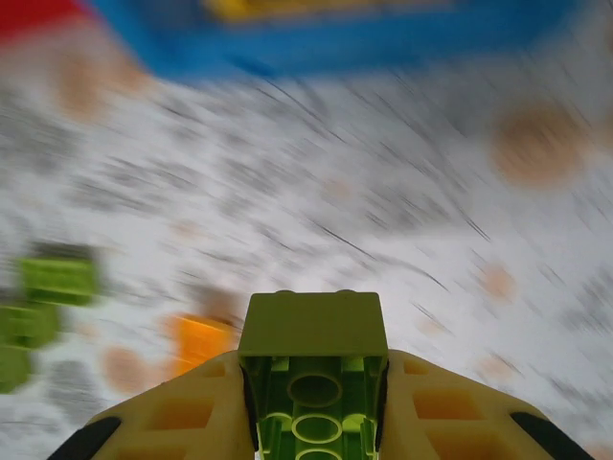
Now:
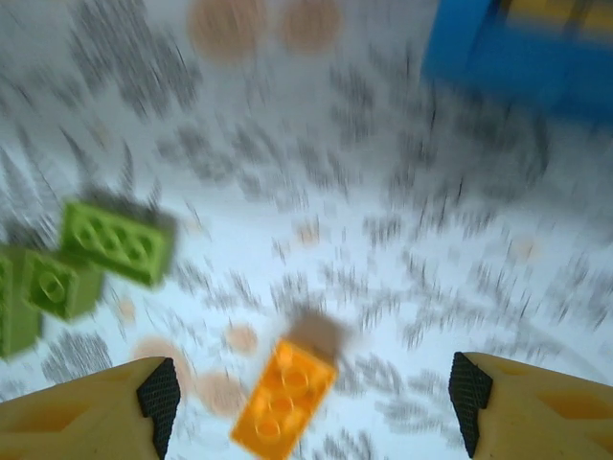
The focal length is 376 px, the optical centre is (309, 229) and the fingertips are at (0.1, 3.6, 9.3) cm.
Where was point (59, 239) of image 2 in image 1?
[25, 291]
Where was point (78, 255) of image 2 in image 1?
[42, 299]
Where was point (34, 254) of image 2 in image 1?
[6, 308]
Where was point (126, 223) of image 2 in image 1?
[68, 264]
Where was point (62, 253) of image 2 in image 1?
[28, 300]
